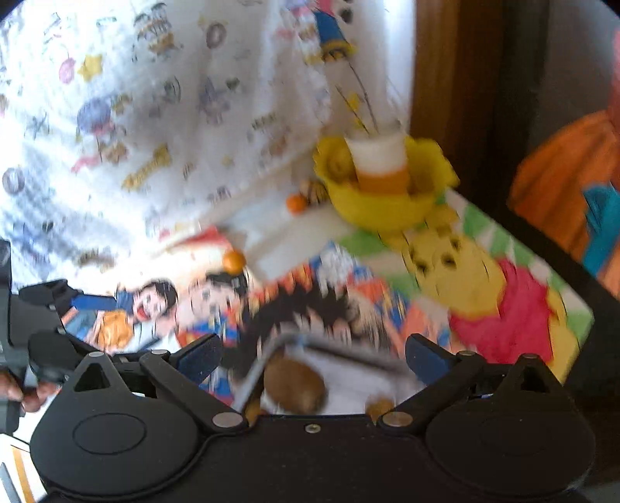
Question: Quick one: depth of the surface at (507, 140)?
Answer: 49.6 centimetres

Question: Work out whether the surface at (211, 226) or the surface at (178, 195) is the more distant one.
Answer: The surface at (211, 226)

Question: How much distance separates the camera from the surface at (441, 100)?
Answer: 38.9 centimetres

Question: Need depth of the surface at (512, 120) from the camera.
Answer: 45.6 centimetres

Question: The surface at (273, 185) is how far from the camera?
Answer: 46.9 centimetres

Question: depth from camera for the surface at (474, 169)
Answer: 58.0 centimetres

